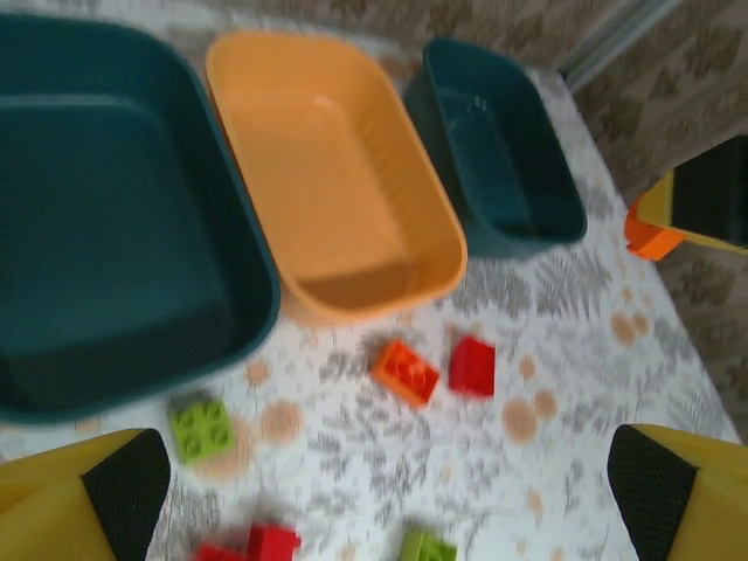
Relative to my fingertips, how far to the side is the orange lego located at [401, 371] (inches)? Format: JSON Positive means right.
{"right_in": 0.6}
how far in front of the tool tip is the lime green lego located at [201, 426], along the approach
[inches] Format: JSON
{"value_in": 5.4}
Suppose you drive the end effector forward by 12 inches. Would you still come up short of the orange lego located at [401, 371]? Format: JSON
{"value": false}
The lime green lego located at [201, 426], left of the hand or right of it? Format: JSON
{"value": "left"}
